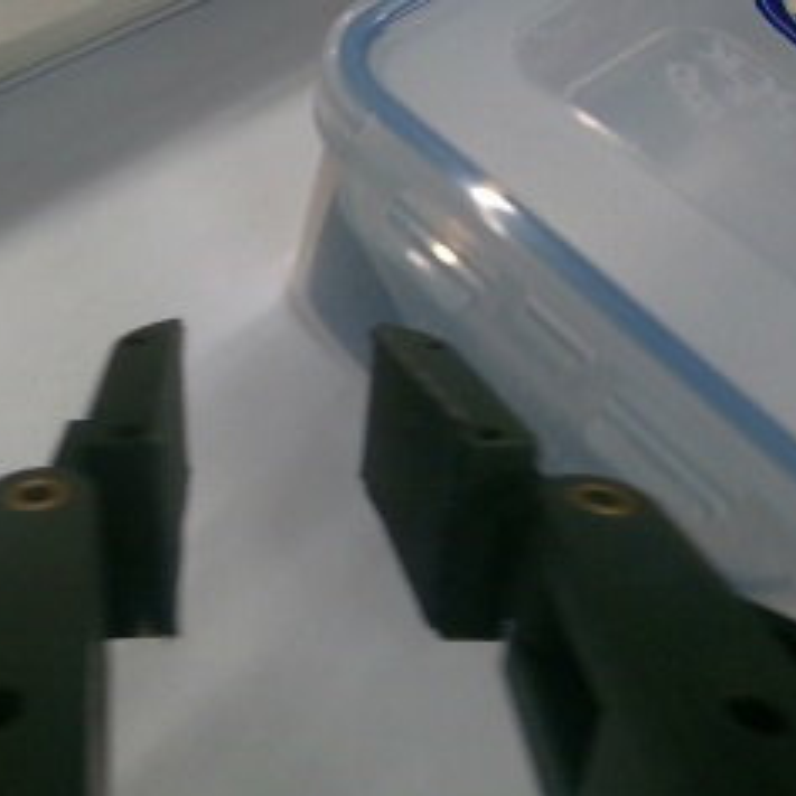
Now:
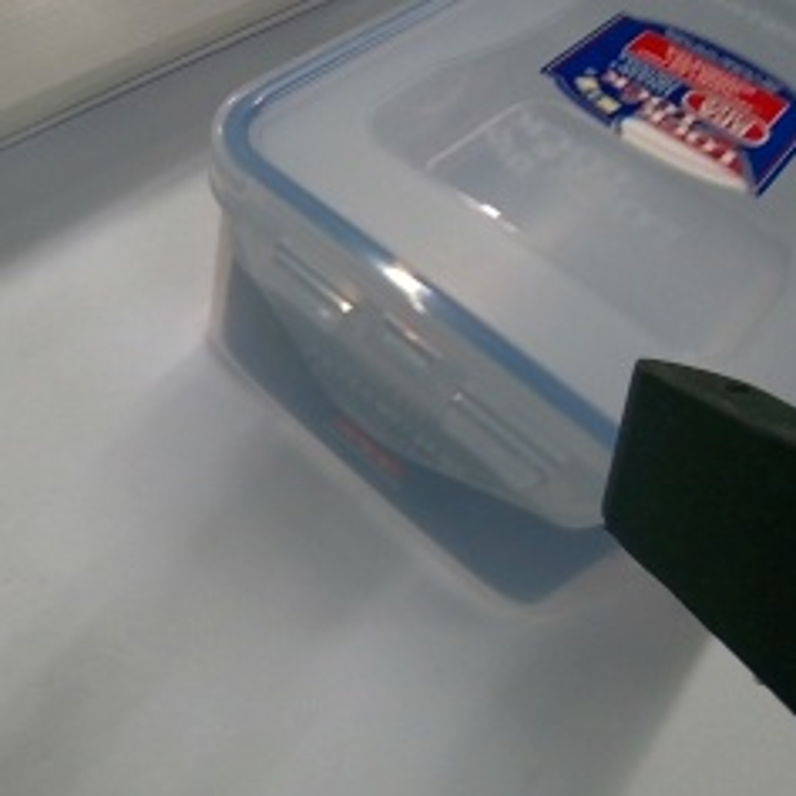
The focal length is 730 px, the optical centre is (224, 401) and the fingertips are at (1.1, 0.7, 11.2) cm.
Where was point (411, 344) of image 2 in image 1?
[556, 335]
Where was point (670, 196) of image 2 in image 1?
out of view
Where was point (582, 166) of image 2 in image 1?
[788, 117]
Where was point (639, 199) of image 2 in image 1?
out of view
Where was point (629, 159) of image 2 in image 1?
out of view
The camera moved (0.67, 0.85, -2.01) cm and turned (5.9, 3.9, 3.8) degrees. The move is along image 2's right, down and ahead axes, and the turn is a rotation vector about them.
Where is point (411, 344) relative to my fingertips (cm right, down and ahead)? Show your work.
Match in image 1: (556, 335)
Lens distortion: small
Without the rotation = (556, 335) rotated by (-5.9, -3.9, -3.8) degrees = (494, 392)
Disparity in x = 494 − 411 = 83 px
Pixels from centre = 494 − 224 = 270 px
Depth = (focal length × move right − pixels from centre × move ahead) ÷ disparity = (730 × 0.67 − 270 × (-2.01)) ÷ 83 = (489.1 − (-542.7)) ÷ 83 = 1031.8 ÷ 83 = 12.4 cm
Right of the camera = (x − centre x) × depth ÷ focal length = (411 − 224) × 12.4 ÷ 730 = 3.2 cm
Down from the camera = (y − centre y) × depth ÷ focal length = (344 − 401) × 12.4 ÷ 730 = -1.0 cm
From the fingertips = (right, down, depth) − fingertips = (3.2, -1.0, 12.4) − (1.1, 0.7, 11.2) = (2.1, -1.7, 1.2) cm
Is that point where the fingertips would close? no
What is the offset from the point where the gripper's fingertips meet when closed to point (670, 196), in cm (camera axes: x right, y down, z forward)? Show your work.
Match in image 1: out of view, so can't triangulate
Depth by eye ≈ 14.3 cm
Right of the camera = (x − centre x) × depth ÷ focal length = (670 − 224) × 14.3 ÷ 730 = 8.7 cm
Down from the camera = (y − centre y) × depth ÷ focal length = (196 − 401) × 14.3 ÷ 730 = -4.0 cm
From the fingertips = (right, down, depth) − fingertips = (8.7, -4.0, 14.3) − (1.1, 0.7, 11.2) = (7.6, -4.7, 3.1) cm
Is that point where the fingertips would close? no
